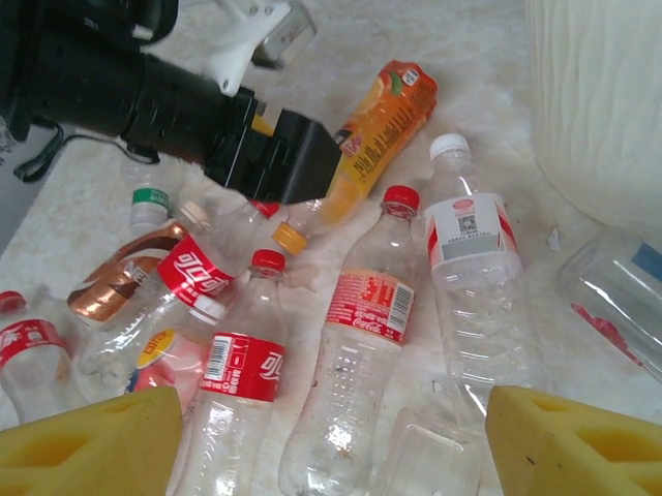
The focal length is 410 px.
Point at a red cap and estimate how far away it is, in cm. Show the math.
Pixel: (270, 258)
Edge pixels: (254, 256), (284, 262)
Size in the image = sqrt((284 - 254)^2 + (262 - 256)^2) = 31 px
True size ≈ 2.8 cm
Distance from the camera = focal length * true size / size in the image = 410 * 2.8 / 31 = 37.0 cm
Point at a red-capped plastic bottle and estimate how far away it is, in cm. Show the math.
Pixel: (327, 455)
Edge pixels: (321, 335), (399, 354)
Size in the image = sqrt((399 - 321)^2 + (354 - 335)^2) = 80 px
True size ≈ 5.8 cm
Distance from the camera = focal length * true size / size in the image = 410 * 5.8 / 80 = 29.7 cm
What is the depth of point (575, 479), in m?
0.062
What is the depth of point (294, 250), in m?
0.366
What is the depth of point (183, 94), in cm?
23.5
